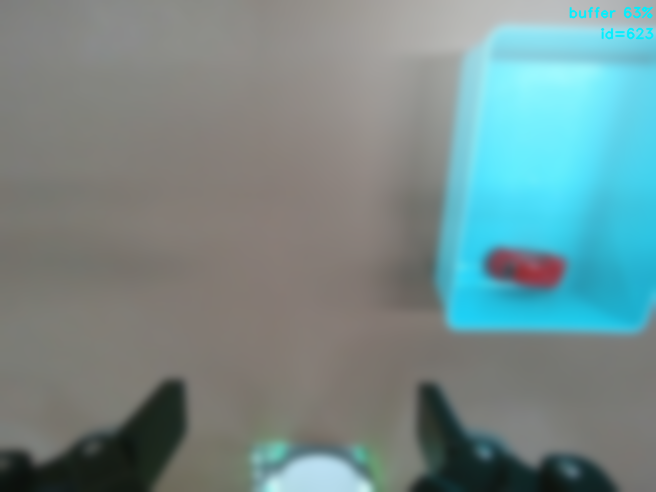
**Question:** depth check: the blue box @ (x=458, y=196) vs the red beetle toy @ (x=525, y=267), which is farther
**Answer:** The farther one is the red beetle toy.

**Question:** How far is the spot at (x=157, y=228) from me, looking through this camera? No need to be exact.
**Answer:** 52 cm or so.

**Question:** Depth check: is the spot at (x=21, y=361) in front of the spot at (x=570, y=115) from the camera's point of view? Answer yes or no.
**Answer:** No.

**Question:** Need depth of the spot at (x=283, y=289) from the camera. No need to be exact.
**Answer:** About 56 cm.

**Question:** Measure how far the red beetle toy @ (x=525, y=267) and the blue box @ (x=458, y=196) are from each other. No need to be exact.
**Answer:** 15 cm or so.

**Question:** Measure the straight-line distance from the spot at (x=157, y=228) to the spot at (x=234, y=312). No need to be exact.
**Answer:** They're about 16 cm apart.

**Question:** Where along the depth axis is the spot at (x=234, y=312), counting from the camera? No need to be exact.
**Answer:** Roughly 57 cm.

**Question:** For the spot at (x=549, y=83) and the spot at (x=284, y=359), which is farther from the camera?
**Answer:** The spot at (x=284, y=359) is further.

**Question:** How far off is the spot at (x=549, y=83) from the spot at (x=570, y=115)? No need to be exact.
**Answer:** Somewhere around 5 cm.

